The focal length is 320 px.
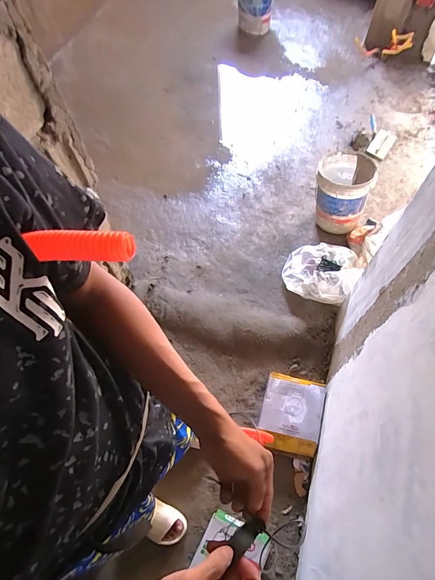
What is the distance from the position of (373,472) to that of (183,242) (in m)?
1.395

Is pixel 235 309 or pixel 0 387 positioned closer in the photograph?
pixel 0 387

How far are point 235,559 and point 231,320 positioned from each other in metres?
1.171

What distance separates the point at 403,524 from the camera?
47.2 centimetres

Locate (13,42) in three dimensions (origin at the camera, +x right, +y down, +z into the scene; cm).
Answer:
(-39.6, -48.2, 81.6)

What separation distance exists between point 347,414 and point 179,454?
1.898 feet

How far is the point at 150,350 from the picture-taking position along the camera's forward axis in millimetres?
393

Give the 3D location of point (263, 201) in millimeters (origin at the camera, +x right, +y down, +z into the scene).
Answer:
(296, -483, 1943)

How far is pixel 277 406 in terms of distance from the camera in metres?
1.230

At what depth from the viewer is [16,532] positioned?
28.5 centimetres

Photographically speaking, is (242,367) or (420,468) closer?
(420,468)

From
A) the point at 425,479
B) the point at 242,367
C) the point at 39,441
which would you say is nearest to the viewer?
the point at 39,441

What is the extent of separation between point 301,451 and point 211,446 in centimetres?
98.9

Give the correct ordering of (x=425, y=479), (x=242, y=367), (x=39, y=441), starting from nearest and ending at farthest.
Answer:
1. (x=39, y=441)
2. (x=425, y=479)
3. (x=242, y=367)

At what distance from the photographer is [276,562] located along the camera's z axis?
102.3cm

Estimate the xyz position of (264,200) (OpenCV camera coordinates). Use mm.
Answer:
(303, -493, 1947)

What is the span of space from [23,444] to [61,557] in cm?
21.1

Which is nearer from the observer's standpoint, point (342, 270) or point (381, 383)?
point (381, 383)

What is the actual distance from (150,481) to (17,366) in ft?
1.179

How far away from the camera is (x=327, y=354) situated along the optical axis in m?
1.376

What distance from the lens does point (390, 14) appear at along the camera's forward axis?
215.4 cm

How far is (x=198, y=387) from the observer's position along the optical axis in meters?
0.385

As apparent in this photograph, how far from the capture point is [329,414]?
113.5 cm
